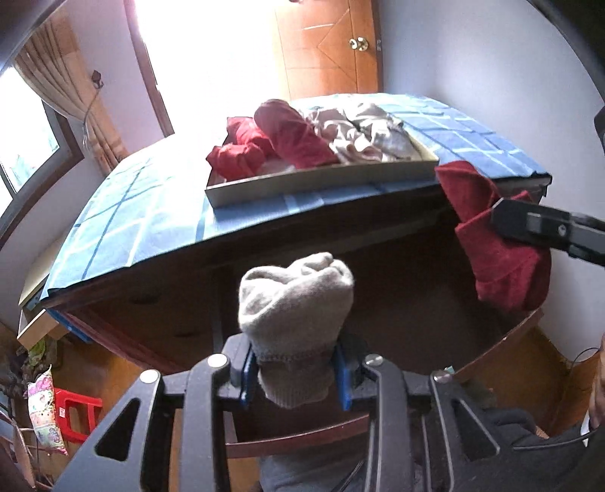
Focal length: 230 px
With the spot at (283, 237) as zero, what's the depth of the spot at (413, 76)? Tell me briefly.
By about 38.9 cm.
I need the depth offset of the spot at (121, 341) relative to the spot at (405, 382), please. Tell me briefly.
Just about 36.6 cm.
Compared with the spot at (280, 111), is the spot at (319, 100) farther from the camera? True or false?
true
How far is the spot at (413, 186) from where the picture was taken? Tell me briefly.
I'd estimate 24.5 cm.
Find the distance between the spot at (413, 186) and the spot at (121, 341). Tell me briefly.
Roughly 68.2 cm.
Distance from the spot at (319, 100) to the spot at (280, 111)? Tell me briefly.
Roughly 42.6 cm.
